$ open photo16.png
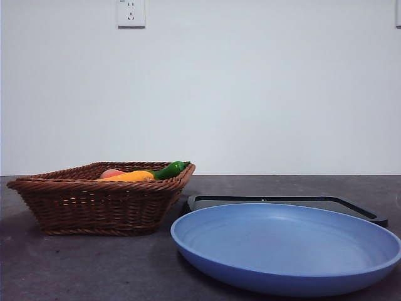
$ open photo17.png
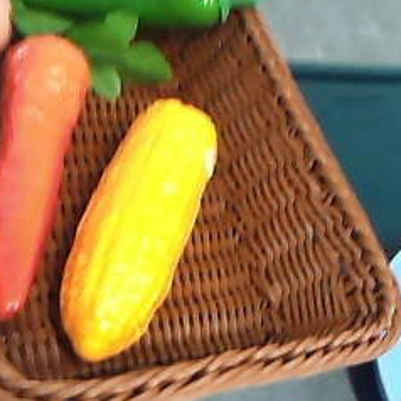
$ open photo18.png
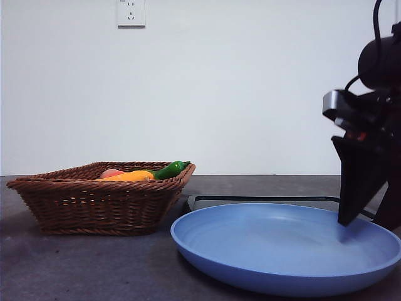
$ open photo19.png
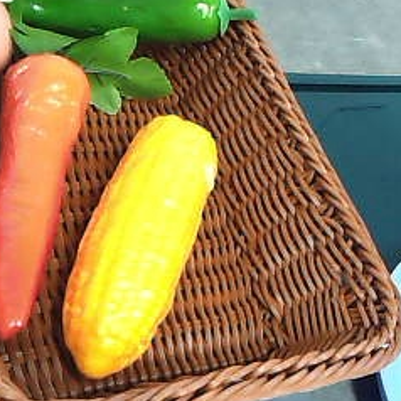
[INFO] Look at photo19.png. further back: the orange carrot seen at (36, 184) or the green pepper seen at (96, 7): green pepper
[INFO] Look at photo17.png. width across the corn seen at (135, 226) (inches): 1.8
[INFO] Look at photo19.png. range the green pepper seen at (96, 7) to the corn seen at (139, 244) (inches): 6.2
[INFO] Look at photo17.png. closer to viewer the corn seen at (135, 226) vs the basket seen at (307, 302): corn
